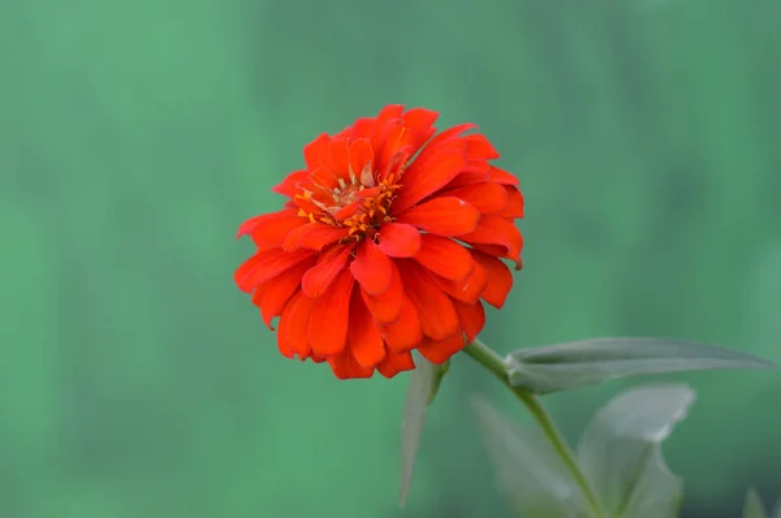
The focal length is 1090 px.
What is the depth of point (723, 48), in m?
0.361
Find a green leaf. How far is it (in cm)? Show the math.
Location: (617, 362)
Edges: (510, 367), (768, 362)
Size in the image = sqrt((768 - 510)^2 + (367 - 362)^2) = 258 px
Physical size: about 6.5 cm
Depth = focal length * physical size / size in the image = 1090 * 6.5 / 258 = 27.5 cm
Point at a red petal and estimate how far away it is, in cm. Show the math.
Location: (332, 316)
Edges: (322, 355), (344, 270)
Size in the image = sqrt((344 - 322)^2 + (355 - 270)^2) = 88 px
Physical size: about 1.9 cm
Depth = focal length * physical size / size in the image = 1090 * 1.9 / 88 = 23.5 cm
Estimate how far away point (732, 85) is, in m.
0.363
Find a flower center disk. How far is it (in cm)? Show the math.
Location: (348, 199)
Edges: (296, 198), (392, 202)
Size in the image = sqrt((392 - 296)^2 + (202 - 198)^2) = 96 px
Physical size: about 2.3 cm
Depth = focal length * physical size / size in the image = 1090 * 2.3 / 96 = 26.1 cm
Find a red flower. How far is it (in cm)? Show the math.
Location: (385, 244)
Edges: (279, 329), (497, 155)
Size in the image = sqrt((497 - 279)^2 + (329 - 155)^2) = 279 px
Physical size: about 6.2 cm
Depth = focal length * physical size / size in the image = 1090 * 6.2 / 279 = 24.2 cm
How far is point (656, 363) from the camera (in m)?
0.272
